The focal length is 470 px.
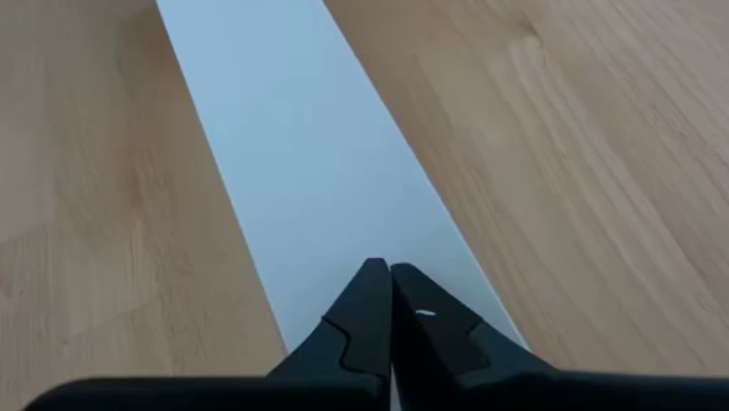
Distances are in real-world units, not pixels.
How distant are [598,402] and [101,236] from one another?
0.664 ft

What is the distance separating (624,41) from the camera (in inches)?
6.54

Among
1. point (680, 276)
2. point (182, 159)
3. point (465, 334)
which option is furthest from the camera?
point (182, 159)

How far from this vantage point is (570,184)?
15.7 centimetres

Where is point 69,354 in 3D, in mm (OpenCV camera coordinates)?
(-117, 59, 181)

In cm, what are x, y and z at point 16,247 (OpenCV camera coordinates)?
(-15.5, 1.9, 20.1)

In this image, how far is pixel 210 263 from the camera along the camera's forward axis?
0.584 feet

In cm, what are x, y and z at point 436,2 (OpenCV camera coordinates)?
(2.8, -8.0, 18.8)

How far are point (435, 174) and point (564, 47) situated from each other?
0.06 meters

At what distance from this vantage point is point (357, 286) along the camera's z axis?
8.9 cm

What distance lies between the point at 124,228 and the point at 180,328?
2.02 inches

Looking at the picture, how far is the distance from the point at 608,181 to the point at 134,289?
17.5 cm

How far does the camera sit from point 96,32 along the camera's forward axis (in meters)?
0.23

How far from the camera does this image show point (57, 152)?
21.1cm

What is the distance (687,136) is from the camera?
0.502 feet

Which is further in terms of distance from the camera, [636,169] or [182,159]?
[182,159]

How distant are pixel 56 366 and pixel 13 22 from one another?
0.19 m

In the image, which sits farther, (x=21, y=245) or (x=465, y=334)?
(x=21, y=245)

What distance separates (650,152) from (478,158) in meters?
0.05

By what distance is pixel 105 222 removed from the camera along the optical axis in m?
0.20

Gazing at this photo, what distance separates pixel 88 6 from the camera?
0.23 meters

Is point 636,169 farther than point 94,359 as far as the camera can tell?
No

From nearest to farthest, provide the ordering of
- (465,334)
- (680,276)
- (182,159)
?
(465,334) → (680,276) → (182,159)
